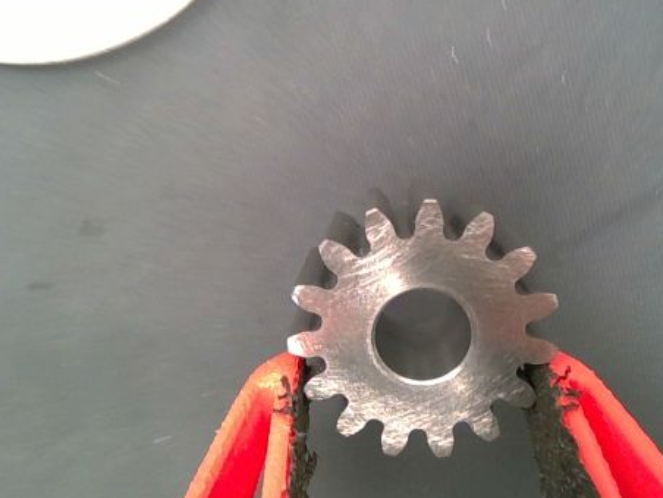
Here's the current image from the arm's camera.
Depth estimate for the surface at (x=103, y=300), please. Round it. 15 cm
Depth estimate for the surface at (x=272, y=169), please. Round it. 14 cm
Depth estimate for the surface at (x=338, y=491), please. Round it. 16 cm
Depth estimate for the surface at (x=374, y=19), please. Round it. 13 cm
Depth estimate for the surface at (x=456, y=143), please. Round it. 13 cm
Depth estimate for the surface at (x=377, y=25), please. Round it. 13 cm
